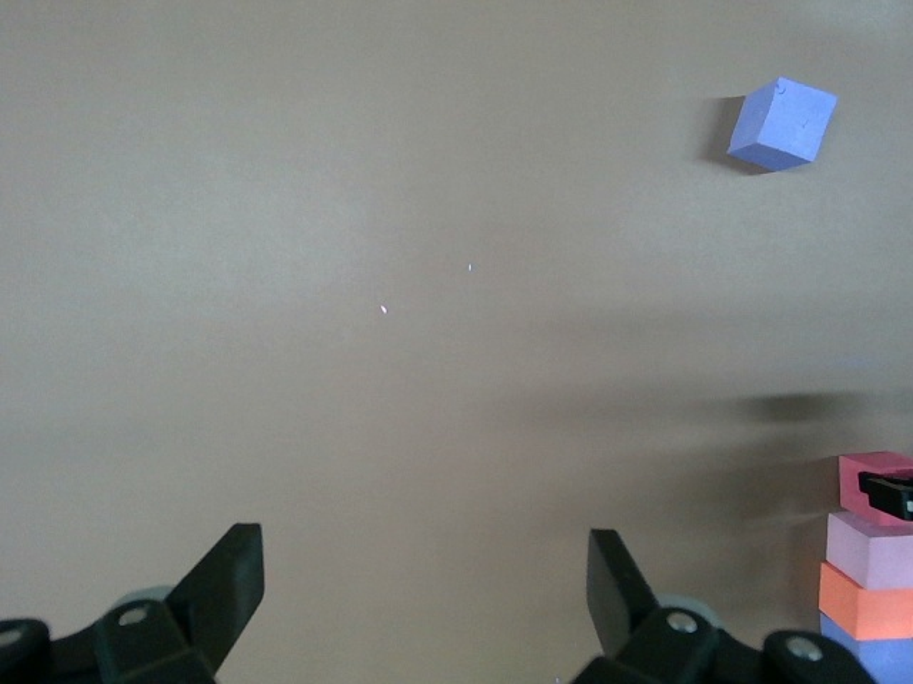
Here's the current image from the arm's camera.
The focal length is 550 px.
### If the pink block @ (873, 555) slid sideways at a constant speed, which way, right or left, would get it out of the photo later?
left

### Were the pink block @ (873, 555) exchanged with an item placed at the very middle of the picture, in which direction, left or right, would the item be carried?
right

